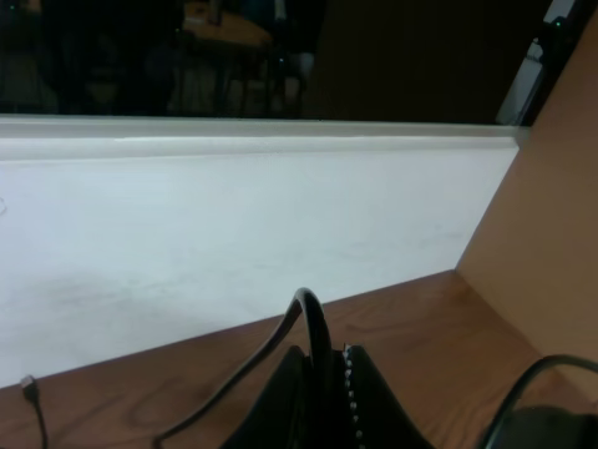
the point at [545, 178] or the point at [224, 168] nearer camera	The point at [224, 168]
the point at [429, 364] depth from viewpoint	77 cm
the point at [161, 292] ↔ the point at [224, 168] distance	22 cm
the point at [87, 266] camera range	53 cm
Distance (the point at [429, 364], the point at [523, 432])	60 cm
